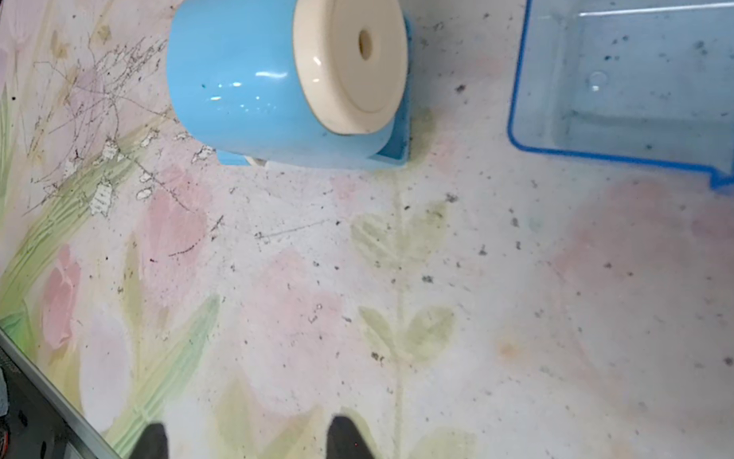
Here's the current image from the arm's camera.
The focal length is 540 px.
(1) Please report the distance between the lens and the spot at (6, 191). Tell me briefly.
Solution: Looks like 41.0cm.
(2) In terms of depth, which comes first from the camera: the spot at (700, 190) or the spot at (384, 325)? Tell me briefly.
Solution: The spot at (700, 190) sits closer.
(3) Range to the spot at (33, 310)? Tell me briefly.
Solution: Roughly 36.9cm from the viewpoint.
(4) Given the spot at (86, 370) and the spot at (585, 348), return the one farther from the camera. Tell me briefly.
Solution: It would be the spot at (86, 370).
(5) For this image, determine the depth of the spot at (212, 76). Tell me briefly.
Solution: Approximately 15.4cm.
